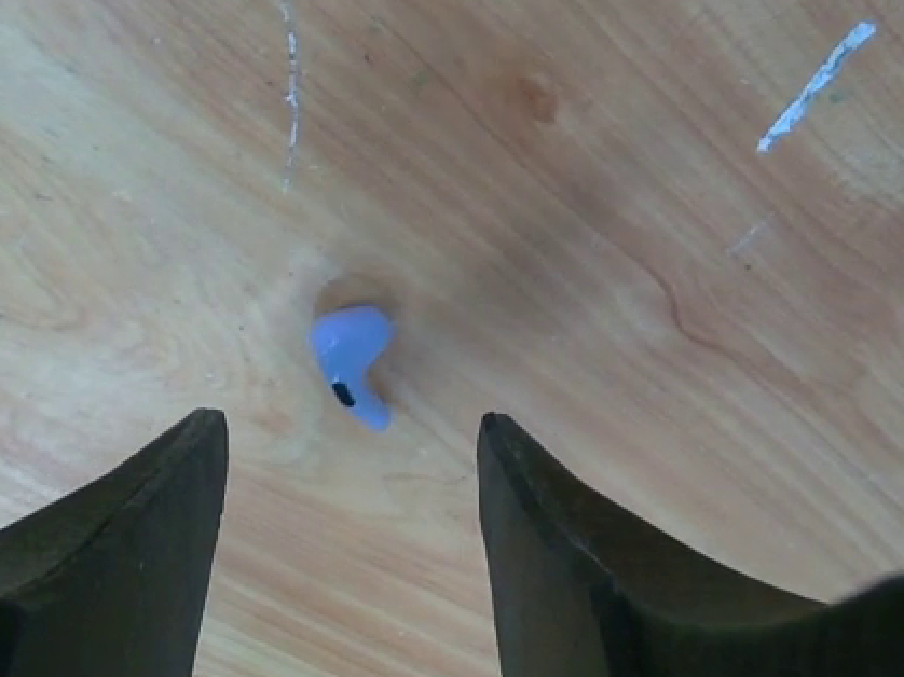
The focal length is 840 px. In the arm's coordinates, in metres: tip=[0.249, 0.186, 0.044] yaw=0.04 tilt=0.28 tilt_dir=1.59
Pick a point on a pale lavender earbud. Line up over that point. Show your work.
Pale lavender earbud: pixel (352, 339)
Spot straight below the gripper: (353, 346)
Offset right in the image ≈ 0.000 m
Offset up in the image ≈ 0.002 m
Image right, in the arm's axes = (cos(yaw), sin(yaw)) = (cos(0.04), sin(0.04)) = (0.999, 0.040)
Image up, in the arm's axes = (-sin(yaw), cos(yaw)) = (-0.040, 0.999)
Move = offset right · image right + offset up · image up = 0.000 · (0.999, 0.040) + 0.002 · (-0.040, 0.999) = (0.000, 0.002) m
Target = tip + move = (0.249, 0.186) + (0.000, 0.002) = (0.249, 0.188) m
Length of the move = √(0.000² + 0.002²) = 0.002 m
Lined up to begin with (within 0.02 m)? 0.002 < 0.02, so yes
